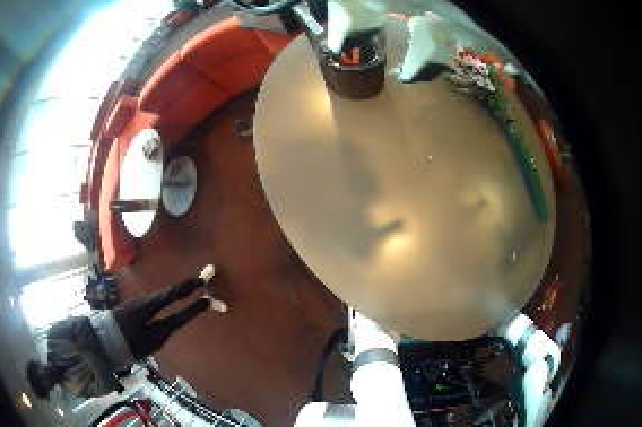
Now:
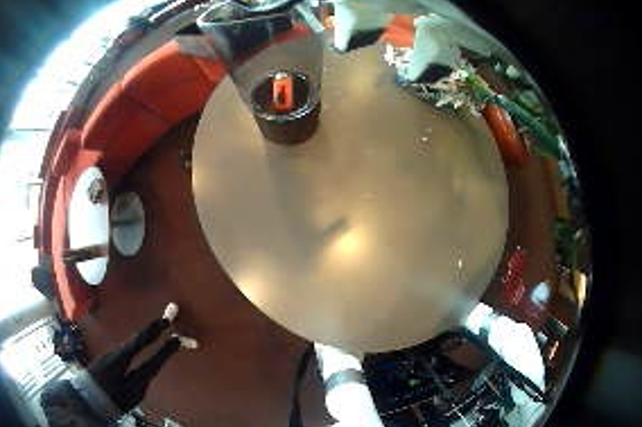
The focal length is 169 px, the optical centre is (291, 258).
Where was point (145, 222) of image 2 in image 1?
[196, 185]
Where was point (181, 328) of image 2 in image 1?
[214, 291]
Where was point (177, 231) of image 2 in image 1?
[226, 197]
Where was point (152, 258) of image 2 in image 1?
[198, 221]
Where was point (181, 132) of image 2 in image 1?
[237, 104]
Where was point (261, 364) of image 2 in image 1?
[283, 341]
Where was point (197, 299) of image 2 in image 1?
[235, 265]
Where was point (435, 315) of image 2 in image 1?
[483, 309]
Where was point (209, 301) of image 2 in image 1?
[246, 268]
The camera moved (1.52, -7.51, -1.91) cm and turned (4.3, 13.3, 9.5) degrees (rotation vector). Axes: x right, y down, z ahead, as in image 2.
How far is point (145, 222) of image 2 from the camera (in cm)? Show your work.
Match in image 1: (196, 185)
Lens distortion: too large to triangulate
Depth by eye ≈ 113.7 cm
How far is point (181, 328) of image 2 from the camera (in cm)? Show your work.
Match in image 1: (214, 291)
Lens distortion: too large to triangulate
Depth by eye ≈ 129.9 cm
